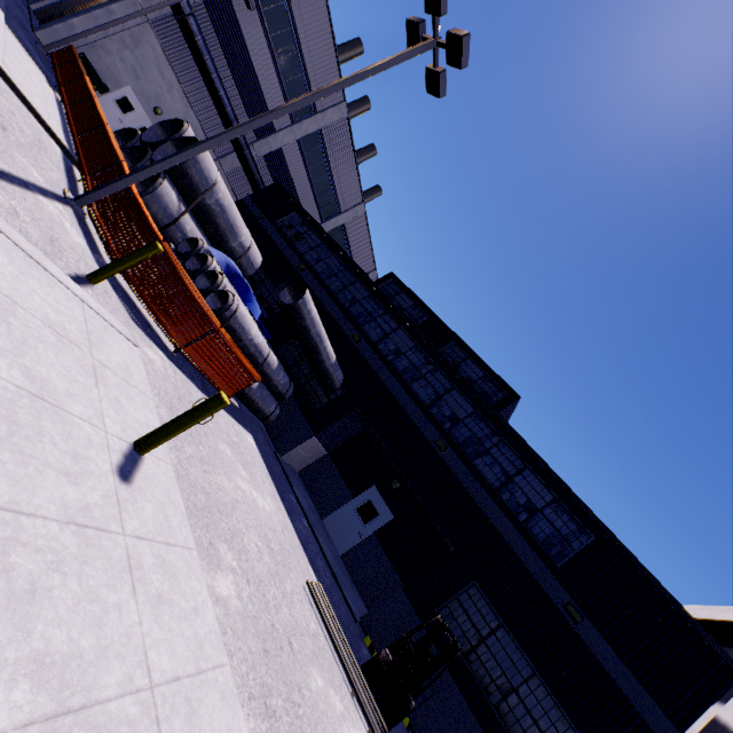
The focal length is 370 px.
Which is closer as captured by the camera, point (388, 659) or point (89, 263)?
point (89, 263)

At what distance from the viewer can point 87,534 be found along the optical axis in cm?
302

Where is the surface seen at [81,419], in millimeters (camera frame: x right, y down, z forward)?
(-2955, 553, 3805)

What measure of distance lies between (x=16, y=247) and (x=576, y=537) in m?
14.5

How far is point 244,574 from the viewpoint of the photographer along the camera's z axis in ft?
18.5

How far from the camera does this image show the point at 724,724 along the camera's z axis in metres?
9.29

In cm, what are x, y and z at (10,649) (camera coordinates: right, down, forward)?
(-198, 158, 204)

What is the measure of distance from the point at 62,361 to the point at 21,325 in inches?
19.9

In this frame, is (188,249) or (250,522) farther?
(188,249)

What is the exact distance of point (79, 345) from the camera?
4613 mm

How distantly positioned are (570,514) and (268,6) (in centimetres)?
2944

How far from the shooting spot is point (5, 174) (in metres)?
5.78

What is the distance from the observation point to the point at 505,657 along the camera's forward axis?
397 inches

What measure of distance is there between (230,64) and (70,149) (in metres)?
16.6

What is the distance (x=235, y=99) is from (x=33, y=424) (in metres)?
26.7

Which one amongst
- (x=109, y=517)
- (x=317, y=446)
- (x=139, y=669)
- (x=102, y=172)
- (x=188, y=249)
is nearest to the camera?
(x=139, y=669)

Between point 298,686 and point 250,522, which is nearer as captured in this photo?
point 298,686

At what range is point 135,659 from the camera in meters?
2.77

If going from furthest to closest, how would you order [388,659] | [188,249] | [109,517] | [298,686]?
[188,249] > [388,659] > [298,686] > [109,517]

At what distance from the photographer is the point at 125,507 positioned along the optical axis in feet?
12.0

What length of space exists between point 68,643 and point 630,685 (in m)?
12.8

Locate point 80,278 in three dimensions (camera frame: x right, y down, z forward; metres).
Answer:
(-4.84, -1.48, 6.21)

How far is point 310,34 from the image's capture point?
22672 millimetres
